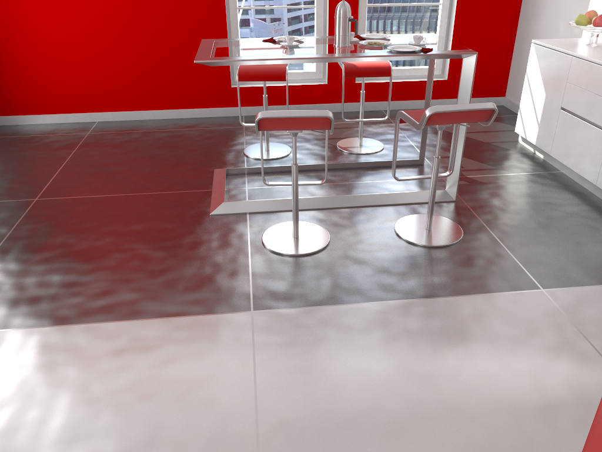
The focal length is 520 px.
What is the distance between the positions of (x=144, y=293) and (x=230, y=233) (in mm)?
729

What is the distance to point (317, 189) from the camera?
3.84 m

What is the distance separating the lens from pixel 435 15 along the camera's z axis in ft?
17.7

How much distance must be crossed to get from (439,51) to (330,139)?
69.0 inches

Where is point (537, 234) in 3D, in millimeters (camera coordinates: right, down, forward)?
(1457, 52, 3209)

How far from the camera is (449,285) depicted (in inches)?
108

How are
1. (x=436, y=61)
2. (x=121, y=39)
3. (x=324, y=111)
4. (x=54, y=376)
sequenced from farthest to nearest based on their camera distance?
1. (x=436, y=61)
2. (x=121, y=39)
3. (x=324, y=111)
4. (x=54, y=376)

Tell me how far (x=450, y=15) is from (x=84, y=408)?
5047mm

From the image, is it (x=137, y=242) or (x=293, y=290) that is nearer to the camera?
(x=293, y=290)

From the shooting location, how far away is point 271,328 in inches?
96.3

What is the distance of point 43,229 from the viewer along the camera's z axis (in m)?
3.32

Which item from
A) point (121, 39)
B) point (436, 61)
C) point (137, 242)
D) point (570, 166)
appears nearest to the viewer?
point (137, 242)

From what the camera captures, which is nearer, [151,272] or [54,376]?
[54,376]

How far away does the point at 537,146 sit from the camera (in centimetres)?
433

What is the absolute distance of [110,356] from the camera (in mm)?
2283

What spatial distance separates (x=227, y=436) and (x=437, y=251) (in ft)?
5.50

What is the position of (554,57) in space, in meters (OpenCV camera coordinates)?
(1.95, -1.30, 4.01)

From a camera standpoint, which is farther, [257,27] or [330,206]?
[257,27]

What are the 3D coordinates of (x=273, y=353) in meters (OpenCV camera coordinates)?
(-0.12, 0.56, 2.29)

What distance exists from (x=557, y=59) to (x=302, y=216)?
7.71 feet

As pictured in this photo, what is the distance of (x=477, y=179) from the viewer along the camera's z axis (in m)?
3.97

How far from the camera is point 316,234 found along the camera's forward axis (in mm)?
3211

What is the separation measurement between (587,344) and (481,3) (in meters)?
4.07
